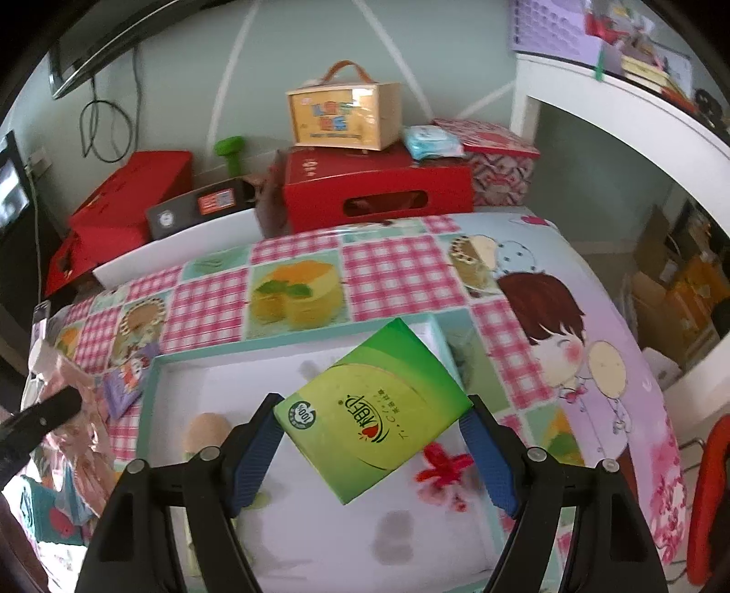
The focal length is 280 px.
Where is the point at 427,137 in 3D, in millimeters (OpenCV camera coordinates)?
(103, -329, 417)

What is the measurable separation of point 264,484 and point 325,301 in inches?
7.51

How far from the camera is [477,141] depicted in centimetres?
43.9

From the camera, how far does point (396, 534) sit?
15.9 centimetres

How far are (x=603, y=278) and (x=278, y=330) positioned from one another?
1.26m

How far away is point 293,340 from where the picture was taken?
9.62 inches

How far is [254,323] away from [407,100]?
597 mm

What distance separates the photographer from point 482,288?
11.58 inches

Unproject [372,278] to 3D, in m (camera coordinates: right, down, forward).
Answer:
(0.003, -0.048, 0.312)

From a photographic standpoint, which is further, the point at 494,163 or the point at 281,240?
the point at 494,163

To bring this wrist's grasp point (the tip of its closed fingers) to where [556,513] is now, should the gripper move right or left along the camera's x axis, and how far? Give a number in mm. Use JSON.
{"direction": "right", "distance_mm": 45}

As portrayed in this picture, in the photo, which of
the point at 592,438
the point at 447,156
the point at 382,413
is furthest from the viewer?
the point at 447,156

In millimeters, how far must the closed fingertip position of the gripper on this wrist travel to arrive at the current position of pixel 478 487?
114

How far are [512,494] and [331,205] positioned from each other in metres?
0.44

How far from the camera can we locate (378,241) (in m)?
0.35

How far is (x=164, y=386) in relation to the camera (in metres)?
0.23

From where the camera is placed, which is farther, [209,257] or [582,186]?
[582,186]

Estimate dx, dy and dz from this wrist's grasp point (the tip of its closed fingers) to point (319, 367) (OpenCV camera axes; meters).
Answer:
(-0.046, 0.005, 0.118)

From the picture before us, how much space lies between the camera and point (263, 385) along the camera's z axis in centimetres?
23.8

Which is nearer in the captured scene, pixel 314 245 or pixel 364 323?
pixel 364 323

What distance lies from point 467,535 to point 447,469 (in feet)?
0.20

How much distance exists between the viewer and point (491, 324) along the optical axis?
26.7 centimetres

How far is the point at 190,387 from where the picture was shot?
0.24 meters

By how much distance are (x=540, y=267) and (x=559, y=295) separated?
0.05 metres

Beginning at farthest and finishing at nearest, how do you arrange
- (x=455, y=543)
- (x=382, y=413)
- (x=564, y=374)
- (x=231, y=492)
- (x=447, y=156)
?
1. (x=447, y=156)
2. (x=564, y=374)
3. (x=455, y=543)
4. (x=382, y=413)
5. (x=231, y=492)

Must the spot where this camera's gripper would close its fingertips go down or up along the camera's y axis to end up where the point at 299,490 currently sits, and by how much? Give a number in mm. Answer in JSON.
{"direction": "down", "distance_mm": 93}

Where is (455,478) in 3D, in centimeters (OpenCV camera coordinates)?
(5.8, 10.7, 16.3)
